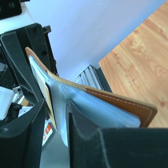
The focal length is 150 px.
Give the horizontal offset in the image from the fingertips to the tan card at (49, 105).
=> left by 0.008 m
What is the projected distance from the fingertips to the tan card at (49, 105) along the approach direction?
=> 0.007 m
